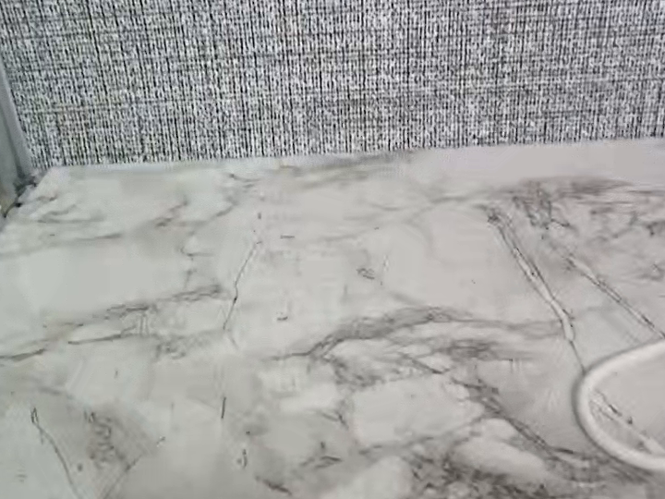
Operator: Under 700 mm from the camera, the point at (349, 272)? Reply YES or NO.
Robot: YES
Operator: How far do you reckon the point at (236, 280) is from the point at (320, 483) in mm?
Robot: 138 mm
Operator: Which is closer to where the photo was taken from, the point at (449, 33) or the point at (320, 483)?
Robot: the point at (320, 483)
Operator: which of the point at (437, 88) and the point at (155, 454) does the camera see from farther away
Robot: the point at (437, 88)
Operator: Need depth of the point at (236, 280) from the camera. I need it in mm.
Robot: 367 mm
